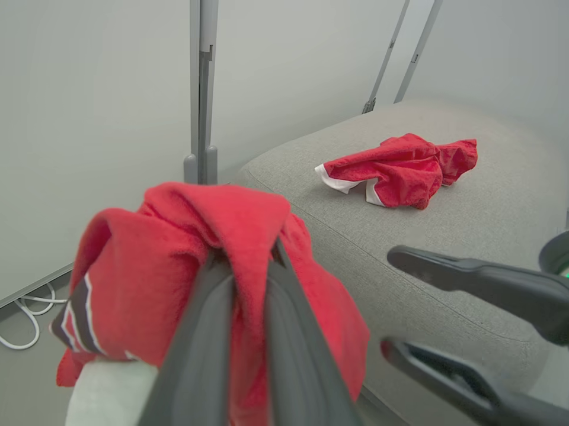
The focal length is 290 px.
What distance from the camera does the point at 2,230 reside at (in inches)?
17.63

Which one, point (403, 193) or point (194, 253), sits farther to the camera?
point (403, 193)

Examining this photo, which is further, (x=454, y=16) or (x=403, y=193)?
(x=454, y=16)

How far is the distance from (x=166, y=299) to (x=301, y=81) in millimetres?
1011

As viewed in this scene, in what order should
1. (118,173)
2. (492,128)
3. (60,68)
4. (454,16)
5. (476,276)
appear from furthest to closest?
(454,16) → (492,128) → (118,173) → (60,68) → (476,276)

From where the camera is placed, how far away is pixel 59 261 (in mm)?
570

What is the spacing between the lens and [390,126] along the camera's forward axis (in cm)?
78.3

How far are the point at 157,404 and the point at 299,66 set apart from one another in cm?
100.9

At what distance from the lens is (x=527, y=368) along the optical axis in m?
0.36

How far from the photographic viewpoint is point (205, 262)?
0.08 m

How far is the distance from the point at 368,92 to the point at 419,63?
0.844 feet

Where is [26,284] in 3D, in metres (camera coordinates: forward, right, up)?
(0.533, -0.529, -0.149)

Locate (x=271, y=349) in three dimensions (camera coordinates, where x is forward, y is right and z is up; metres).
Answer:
(0.061, -0.003, -0.029)

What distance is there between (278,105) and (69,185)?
0.65 meters

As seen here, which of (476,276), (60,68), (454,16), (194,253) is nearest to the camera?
(194,253)

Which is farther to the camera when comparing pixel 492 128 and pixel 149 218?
pixel 492 128

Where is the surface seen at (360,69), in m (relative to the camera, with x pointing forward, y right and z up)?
(1.274, 0.329, 0.628)

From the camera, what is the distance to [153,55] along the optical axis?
523 mm

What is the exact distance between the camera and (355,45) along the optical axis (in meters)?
1.14

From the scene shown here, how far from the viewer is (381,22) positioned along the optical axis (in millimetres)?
1203

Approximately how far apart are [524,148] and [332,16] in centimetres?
68.4

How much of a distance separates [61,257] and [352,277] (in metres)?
0.59

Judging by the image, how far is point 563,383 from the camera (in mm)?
691
